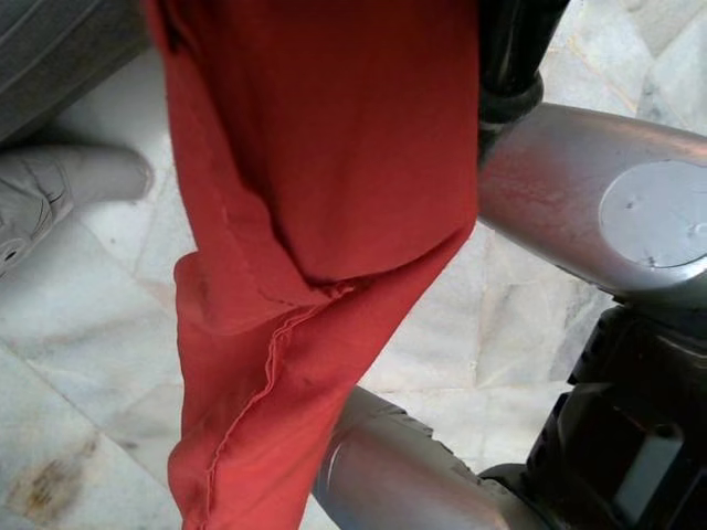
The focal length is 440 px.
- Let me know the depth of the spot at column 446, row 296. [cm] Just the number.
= 91.1
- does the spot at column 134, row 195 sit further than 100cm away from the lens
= nope
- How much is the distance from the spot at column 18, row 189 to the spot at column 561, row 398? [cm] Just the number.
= 63.7
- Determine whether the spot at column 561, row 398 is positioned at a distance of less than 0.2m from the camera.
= nope
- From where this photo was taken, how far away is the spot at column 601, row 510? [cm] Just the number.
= 22.1
